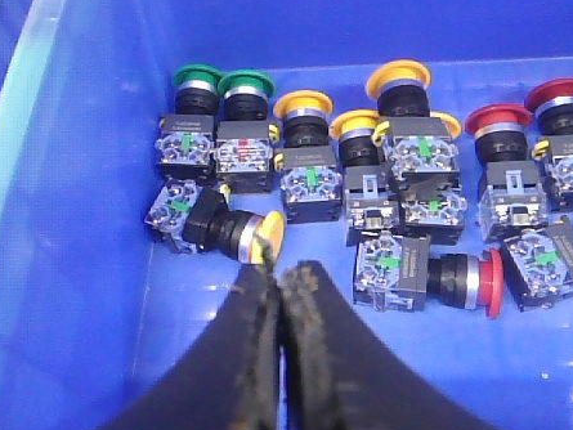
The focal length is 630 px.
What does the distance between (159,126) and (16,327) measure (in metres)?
0.196

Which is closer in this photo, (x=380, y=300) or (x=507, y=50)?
(x=380, y=300)

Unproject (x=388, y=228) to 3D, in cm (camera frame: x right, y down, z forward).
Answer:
(5.7, 0.7, 35.6)

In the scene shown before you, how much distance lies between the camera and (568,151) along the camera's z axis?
37.1 cm

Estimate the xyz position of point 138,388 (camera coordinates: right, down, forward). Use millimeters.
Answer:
(-79, 92, 348)

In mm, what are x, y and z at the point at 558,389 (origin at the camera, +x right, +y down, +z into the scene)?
(137, 88, 333)

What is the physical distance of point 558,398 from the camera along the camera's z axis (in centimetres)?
33.1

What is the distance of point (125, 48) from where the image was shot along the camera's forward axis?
345 mm

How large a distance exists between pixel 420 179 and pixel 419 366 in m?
0.098

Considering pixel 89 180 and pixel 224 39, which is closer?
pixel 89 180

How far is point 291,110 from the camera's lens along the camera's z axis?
396mm

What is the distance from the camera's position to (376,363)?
0.080m

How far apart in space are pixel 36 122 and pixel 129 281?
4.83 inches

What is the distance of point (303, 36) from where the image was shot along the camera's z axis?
41.7cm

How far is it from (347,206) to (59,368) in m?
0.172

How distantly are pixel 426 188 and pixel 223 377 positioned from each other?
28.8cm

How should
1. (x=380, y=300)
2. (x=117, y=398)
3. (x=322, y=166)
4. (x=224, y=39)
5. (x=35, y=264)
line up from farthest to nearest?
(x=224, y=39) > (x=322, y=166) > (x=380, y=300) > (x=117, y=398) > (x=35, y=264)

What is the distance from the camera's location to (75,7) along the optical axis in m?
0.282

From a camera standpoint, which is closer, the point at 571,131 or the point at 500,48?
the point at 571,131

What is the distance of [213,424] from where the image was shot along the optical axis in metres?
0.066

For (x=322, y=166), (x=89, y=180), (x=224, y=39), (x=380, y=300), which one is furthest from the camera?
(x=224, y=39)

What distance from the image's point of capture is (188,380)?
7.8 cm

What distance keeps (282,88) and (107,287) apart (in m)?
0.194
